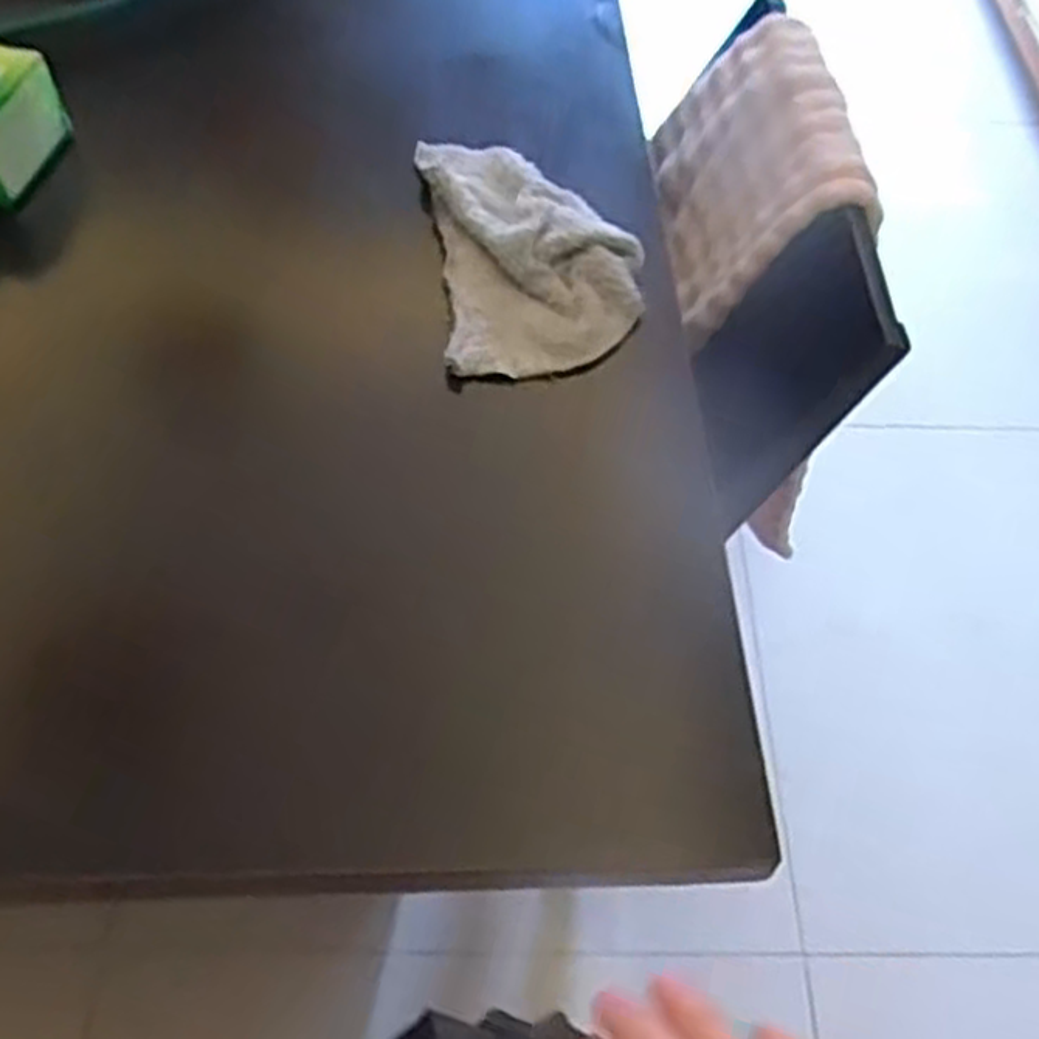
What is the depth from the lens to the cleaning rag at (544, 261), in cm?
74.7
